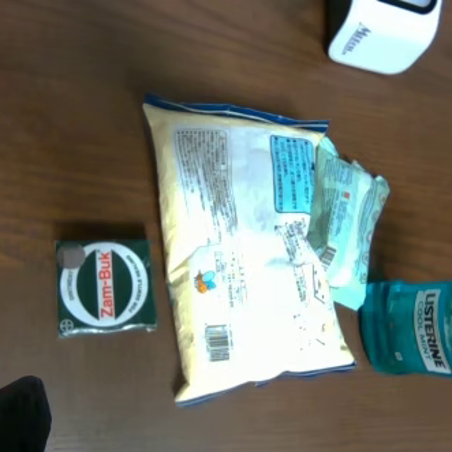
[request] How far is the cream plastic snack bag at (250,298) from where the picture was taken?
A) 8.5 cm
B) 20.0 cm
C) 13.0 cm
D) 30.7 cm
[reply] D
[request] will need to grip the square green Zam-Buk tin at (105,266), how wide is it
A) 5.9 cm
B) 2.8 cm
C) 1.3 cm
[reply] A
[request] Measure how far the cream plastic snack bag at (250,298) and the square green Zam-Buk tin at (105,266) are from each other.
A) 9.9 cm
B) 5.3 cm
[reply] A
